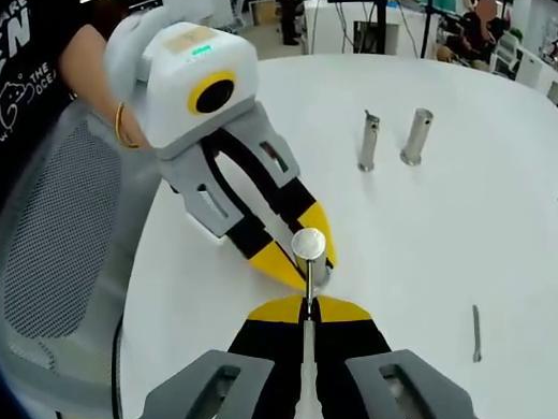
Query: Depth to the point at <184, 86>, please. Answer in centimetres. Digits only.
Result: 8.0
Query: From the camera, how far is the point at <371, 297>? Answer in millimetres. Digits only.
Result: 156
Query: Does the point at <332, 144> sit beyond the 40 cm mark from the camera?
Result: No.
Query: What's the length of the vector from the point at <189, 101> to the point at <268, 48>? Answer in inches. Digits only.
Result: 137.6
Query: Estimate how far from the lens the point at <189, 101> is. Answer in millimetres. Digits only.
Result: 89
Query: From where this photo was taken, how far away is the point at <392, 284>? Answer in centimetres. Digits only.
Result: 15.8
